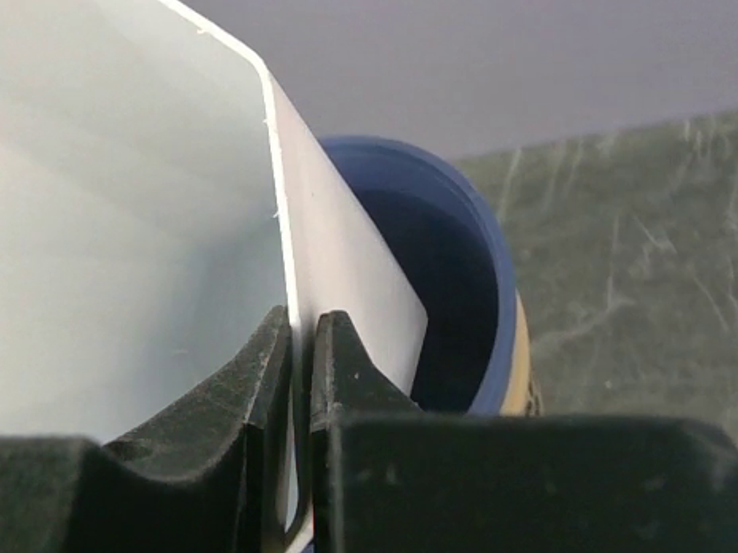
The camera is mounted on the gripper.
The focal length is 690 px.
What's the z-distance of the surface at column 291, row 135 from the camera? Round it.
around 15 cm
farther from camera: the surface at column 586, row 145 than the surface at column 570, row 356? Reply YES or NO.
YES
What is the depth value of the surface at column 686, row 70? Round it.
around 64 cm
